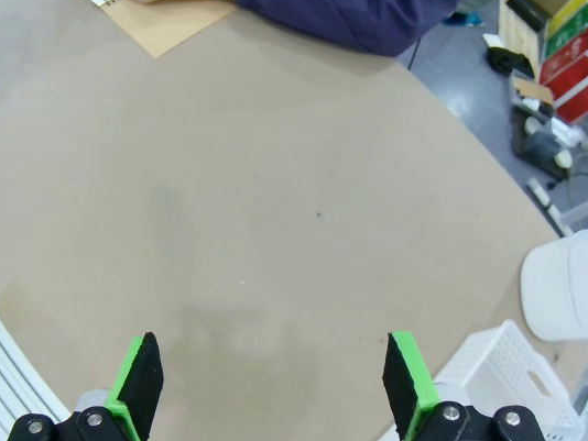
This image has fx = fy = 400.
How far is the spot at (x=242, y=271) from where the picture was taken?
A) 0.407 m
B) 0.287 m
A
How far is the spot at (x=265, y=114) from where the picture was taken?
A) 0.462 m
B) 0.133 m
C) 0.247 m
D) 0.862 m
A
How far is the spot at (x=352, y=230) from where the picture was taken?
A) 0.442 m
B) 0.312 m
A
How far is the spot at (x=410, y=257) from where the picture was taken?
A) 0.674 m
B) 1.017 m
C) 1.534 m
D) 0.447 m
D
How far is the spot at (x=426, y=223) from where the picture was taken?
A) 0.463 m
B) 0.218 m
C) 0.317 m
A
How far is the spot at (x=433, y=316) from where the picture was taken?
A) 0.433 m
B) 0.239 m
A
